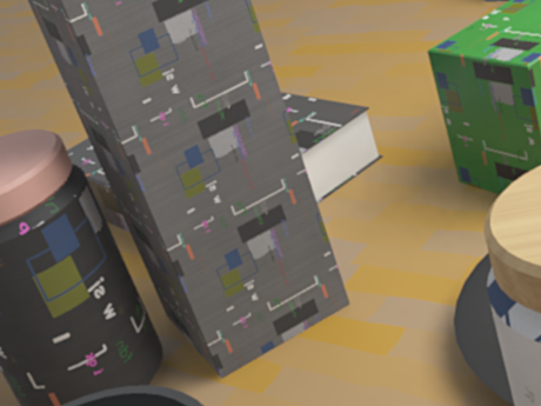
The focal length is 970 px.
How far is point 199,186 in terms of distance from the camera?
403mm

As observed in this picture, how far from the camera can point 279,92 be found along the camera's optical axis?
406 mm

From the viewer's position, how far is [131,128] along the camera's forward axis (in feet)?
1.252

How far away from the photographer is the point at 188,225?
16.00 inches

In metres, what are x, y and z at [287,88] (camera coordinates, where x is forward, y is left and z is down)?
(0.718, -0.013, -0.084)

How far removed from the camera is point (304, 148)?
54.1cm

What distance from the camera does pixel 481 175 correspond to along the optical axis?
1.657 ft

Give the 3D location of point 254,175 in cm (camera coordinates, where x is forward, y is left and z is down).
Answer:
(41.3, 0.7, -1.2)

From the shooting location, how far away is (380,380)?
40.5cm

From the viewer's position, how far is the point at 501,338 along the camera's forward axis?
25.1 centimetres

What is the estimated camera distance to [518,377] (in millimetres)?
250
